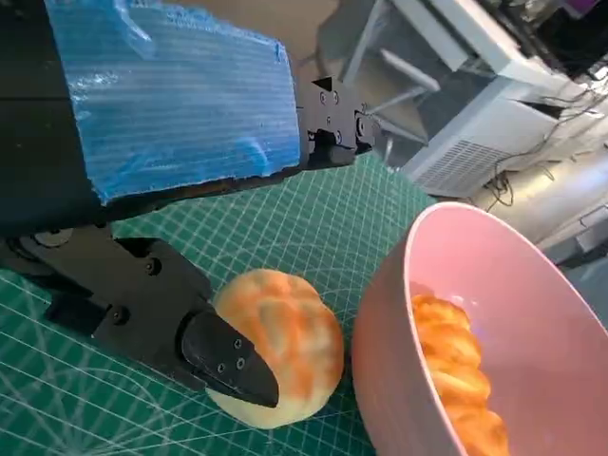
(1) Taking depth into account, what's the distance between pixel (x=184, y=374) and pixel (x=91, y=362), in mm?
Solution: It's about 104 mm.
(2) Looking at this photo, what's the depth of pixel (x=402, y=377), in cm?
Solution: I'd estimate 15.2 cm.
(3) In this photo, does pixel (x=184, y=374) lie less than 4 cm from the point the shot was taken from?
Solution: no
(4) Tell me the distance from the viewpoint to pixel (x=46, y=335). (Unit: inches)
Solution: Looks like 6.4 in.
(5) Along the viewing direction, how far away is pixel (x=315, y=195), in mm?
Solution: Estimated at 321 mm.
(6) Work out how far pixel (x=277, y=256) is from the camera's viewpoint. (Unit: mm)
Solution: 261 mm, roughly.
